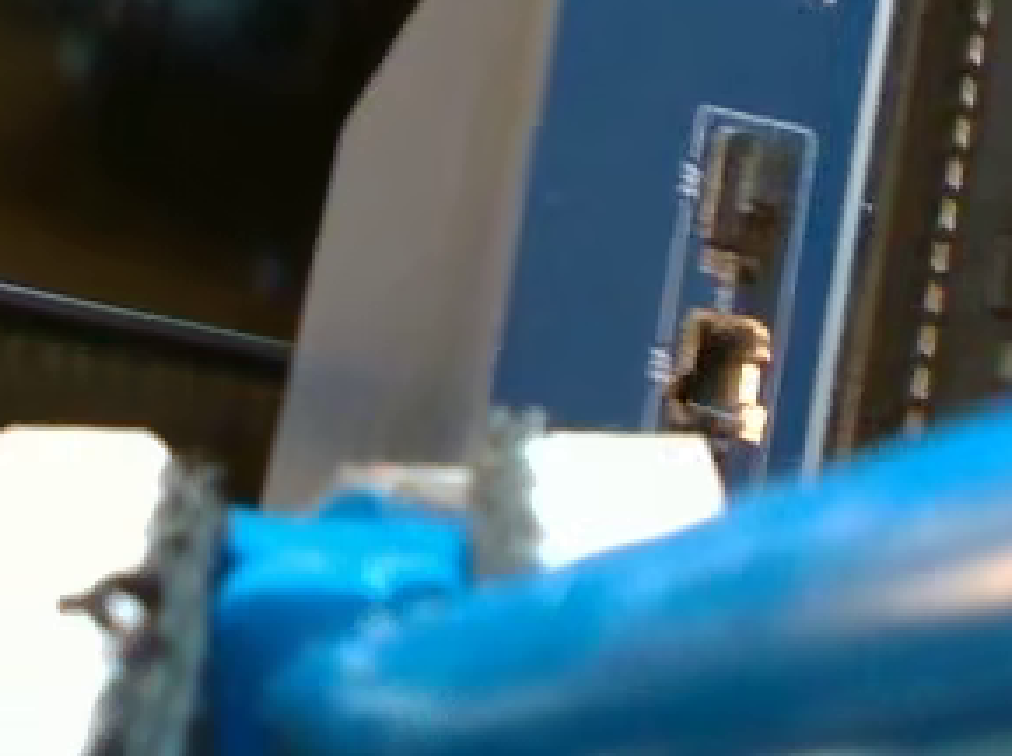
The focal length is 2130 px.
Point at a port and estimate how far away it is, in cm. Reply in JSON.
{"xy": [719, 393], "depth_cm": 27.4}
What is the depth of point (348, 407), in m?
0.365
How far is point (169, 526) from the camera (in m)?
0.098
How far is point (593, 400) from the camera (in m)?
0.271
